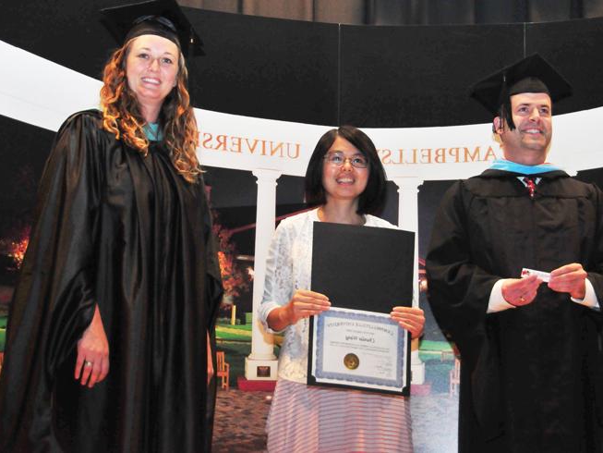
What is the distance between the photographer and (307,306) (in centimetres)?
274

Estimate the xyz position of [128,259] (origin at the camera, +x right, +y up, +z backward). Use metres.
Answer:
(-0.60, -0.11, -2.37)

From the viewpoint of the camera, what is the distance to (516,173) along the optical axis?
121 inches

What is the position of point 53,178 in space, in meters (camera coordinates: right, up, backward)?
(-0.85, 0.16, -2.33)

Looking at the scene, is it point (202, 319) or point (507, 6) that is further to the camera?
point (507, 6)

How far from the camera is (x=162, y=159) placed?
2628mm

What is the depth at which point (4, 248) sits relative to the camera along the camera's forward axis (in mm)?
3510

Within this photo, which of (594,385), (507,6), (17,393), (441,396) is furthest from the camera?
(507,6)

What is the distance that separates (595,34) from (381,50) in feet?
4.12

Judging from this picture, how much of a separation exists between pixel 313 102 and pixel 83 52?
1373 millimetres

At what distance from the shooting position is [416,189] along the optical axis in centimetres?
416

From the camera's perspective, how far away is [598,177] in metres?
3.91

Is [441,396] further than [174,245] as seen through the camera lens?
Yes

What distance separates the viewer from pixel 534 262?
285 cm

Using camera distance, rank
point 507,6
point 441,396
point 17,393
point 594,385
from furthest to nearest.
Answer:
point 507,6 → point 441,396 → point 594,385 → point 17,393

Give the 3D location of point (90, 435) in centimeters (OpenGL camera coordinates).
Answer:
(-71, -70, -226)

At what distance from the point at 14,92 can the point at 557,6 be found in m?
3.68

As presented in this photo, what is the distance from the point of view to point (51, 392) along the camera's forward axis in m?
2.22

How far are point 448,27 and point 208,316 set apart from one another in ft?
8.45

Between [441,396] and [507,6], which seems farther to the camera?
[507,6]

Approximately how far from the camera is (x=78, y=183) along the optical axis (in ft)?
7.58

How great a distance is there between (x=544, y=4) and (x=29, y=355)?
423 centimetres

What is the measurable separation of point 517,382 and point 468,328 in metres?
0.30
